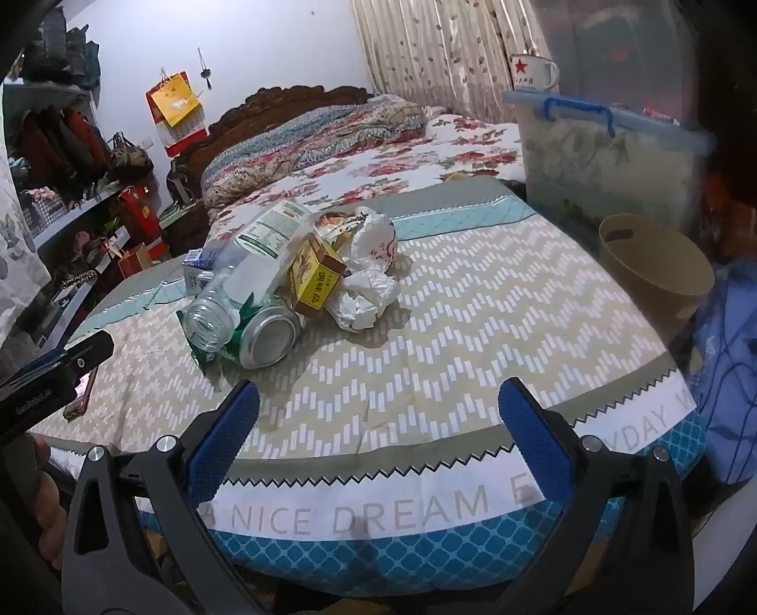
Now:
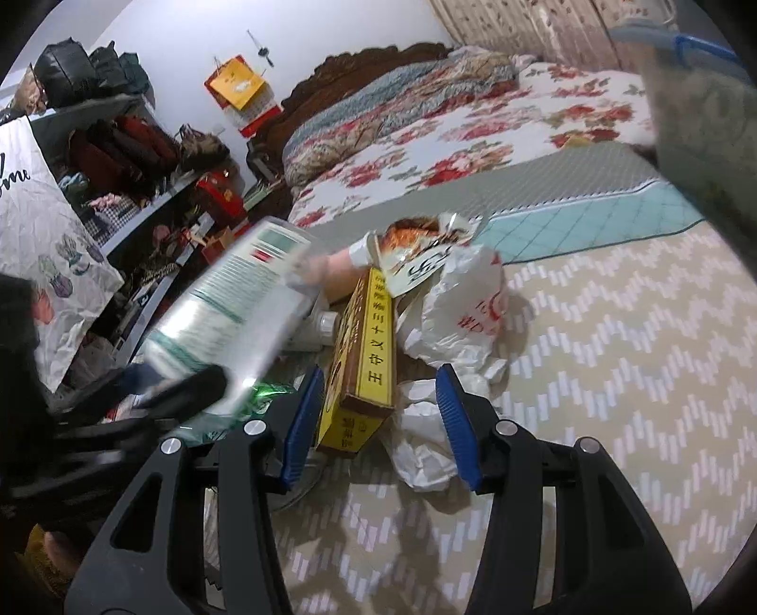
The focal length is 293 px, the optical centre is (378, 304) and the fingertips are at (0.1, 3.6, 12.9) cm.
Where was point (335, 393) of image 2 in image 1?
[312, 268]
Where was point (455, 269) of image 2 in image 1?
[371, 221]
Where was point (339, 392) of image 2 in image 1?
[317, 262]
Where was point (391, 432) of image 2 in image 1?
[338, 293]
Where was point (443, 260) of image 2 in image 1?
[361, 221]
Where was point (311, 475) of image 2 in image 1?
[286, 337]
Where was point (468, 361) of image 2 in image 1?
[376, 268]
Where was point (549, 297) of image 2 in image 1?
[421, 253]
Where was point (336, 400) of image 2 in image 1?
[314, 267]
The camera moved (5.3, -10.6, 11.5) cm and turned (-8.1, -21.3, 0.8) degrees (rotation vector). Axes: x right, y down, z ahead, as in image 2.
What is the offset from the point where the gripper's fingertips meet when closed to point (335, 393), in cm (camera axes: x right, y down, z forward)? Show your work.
In image 1: (312, 268)
Lens distortion: small
With the camera's turn undone = (312, 268) rotated by (8.1, 21.3, -0.8) degrees = (421, 225)
Disparity in y = 225 − 393 = -168 px
Pixels from centre = 225 − 304 = -79 px
Depth = (focal length × move down − pixels from centre × move ahead) / disparity = (293 × (-10.6) − (-79) × 11.5) / (-168) = (-3105.8 − (-908.5)) / (-168) = -2197.3 / (-168) = 13.1 cm
Right of the camera ≈ -2.0 cm
Down from the camera ≈ 4.2 cm
From the fingertips = (right, down, depth) − fingertips = (-2.0, 4.2, 13.1) − (0.1, 3.6, 12.9) = (-2.1, 0.6, 0.2) cm
If I closed now, would that point be between the fingertips? maybe
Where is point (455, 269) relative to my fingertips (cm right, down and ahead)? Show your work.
In image 1: (371, 221)
Lens distortion: small
With the camera's turn undone = (371, 221) rotated by (8.1, 21.3, -0.8) degrees = (486, 166)
Disparity in y = 166 − 269 = -103 px
Pixels from centre = 166 − 304 = -138 px
Depth = (focal length × move down − pixels from centre × move ahead) / disparity = (293 × (-10.6) − (-138) × 11.5) / (-103) = (-3105.8 − (-1587)) / (-103) = -1518.8 / (-103) = 14.7 cm
Right of the camera = (x − centre x) × depth / focal length = (455 − 378) × 14.7 / 293 = 3.9 cm
Down from the camera = (y − centre y) × depth / focal length = (269 − 304) × 14.7 / 293 = -1.8 cm
From the fingertips = (right, down, depth) − fingertips = (3.9, -1.8, 14.7) − (0.1, 3.6, 12.9) = (3.8, -5.4, 1.8) cm
If I closed now, would that point be between the fingertips? no
